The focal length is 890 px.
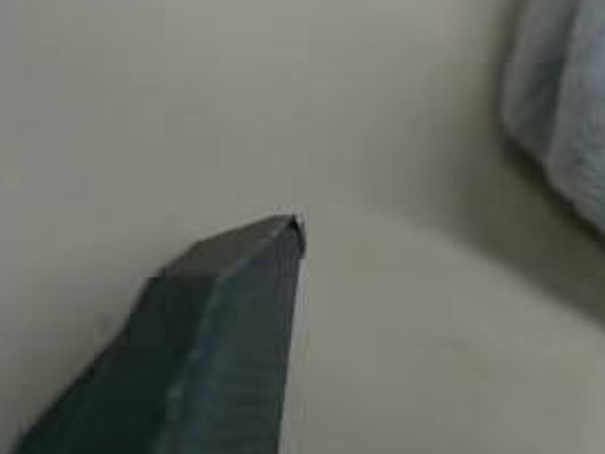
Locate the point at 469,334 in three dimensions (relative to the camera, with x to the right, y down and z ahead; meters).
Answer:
(0.022, 0.014, 0.117)

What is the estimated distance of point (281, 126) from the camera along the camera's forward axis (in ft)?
0.382

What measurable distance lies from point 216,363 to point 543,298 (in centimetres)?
6.5

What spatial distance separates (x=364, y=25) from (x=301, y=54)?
0.035 ft

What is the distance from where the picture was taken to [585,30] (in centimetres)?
12.1

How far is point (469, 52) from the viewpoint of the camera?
0.126 metres

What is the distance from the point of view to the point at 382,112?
122 millimetres

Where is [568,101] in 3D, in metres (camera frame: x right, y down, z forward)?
(0.038, -0.018, 0.121)

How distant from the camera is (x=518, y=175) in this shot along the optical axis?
125 millimetres

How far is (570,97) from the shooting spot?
0.121 meters

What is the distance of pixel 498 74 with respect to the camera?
0.127 metres

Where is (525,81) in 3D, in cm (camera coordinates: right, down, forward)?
(3.3, -2.1, 12.6)

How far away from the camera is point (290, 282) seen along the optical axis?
0.337 feet

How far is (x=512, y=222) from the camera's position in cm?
12.3
